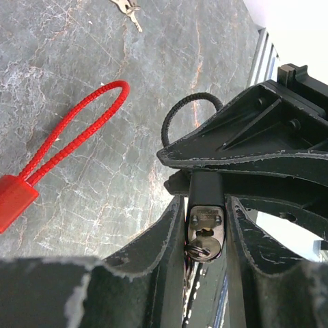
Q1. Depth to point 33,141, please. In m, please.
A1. about 0.237 meters

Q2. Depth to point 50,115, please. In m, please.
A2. about 0.249 meters

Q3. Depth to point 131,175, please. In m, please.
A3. about 0.302 meters

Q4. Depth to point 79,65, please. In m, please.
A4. about 0.273 meters

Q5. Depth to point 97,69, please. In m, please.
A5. about 0.286 meters

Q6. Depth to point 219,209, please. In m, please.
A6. about 0.118 meters

